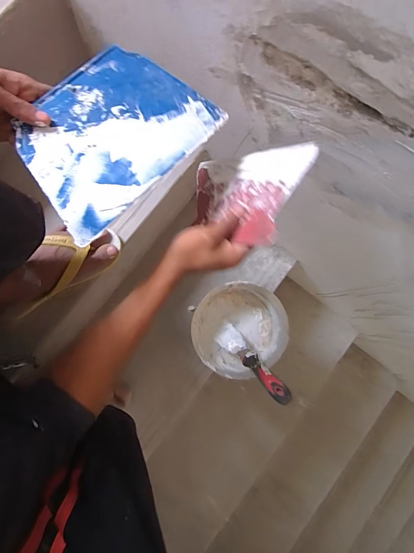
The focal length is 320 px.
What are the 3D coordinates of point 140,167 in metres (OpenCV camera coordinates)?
(-0.074, -0.119, 0.331)

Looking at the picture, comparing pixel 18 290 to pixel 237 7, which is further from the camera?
pixel 18 290

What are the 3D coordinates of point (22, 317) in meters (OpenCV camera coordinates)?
(-0.309, 0.065, 0.518)

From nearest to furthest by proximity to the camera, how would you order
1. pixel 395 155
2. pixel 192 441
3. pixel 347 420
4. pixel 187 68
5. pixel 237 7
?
pixel 237 7
pixel 395 155
pixel 187 68
pixel 192 441
pixel 347 420

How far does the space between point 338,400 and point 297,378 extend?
0.903 ft

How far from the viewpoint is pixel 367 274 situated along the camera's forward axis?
59.1 cm

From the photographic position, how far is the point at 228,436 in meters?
0.883

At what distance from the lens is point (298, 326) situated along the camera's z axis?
906 millimetres

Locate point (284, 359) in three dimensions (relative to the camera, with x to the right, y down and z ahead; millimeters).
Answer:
(202, 213, 879)

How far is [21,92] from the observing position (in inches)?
11.79

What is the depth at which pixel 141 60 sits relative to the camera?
0.340m

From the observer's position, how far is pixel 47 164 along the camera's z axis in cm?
30.6

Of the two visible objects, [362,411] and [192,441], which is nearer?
[192,441]

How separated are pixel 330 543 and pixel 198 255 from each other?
138.1cm

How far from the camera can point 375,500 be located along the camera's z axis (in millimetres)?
1307

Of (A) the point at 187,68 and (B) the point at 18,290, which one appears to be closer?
(A) the point at 187,68

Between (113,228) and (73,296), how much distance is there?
5.63 inches

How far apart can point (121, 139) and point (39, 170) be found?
0.089m

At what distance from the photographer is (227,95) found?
1.281 feet

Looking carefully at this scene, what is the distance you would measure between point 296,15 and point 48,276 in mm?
441

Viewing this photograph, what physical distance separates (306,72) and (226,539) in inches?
45.91

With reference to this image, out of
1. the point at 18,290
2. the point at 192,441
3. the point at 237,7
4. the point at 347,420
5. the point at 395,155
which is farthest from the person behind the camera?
the point at 347,420

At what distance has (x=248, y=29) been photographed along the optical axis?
0.937 feet
